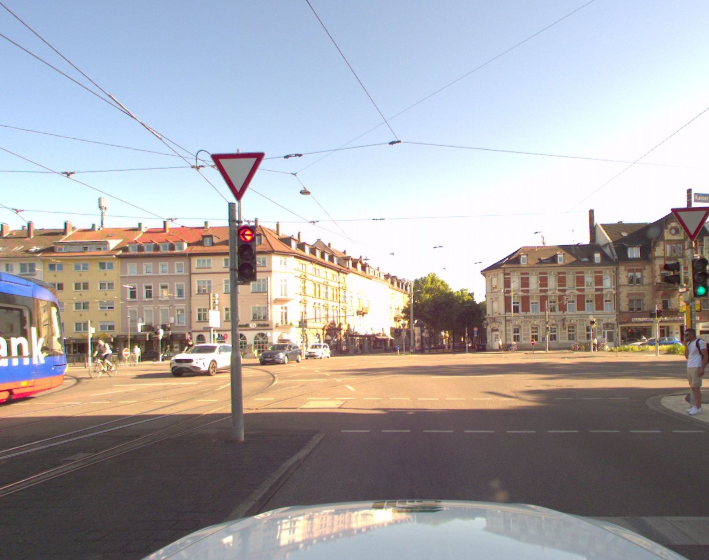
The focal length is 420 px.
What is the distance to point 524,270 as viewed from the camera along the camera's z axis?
56.0m

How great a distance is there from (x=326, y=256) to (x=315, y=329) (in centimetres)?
1429

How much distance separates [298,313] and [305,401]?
170 ft

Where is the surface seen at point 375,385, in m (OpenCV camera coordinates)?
(0.71, 3.36, 13.29)

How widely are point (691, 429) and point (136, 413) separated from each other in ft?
35.3

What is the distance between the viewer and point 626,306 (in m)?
53.5

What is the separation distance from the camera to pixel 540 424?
6.91 metres

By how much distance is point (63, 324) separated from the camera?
13.9 m

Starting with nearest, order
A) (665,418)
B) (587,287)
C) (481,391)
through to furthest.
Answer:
1. (665,418)
2. (481,391)
3. (587,287)

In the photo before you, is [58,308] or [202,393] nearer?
[202,393]

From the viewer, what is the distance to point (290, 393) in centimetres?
1180

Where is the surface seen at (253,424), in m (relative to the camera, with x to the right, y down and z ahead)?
(-1.76, 2.56, 7.53)

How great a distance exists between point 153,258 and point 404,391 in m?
58.6

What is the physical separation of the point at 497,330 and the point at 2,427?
5507cm

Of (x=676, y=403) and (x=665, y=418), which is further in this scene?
(x=676, y=403)

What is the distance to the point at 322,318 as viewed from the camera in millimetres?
59101

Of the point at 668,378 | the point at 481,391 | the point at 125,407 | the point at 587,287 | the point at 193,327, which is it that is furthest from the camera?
the point at 193,327

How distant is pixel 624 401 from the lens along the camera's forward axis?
360 inches

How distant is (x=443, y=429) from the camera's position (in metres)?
6.79

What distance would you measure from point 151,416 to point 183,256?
56.9 metres

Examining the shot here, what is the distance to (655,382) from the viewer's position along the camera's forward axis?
12680 millimetres

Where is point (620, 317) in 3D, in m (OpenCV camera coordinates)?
(35.83, 4.78, 53.24)

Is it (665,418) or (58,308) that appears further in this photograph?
(58,308)
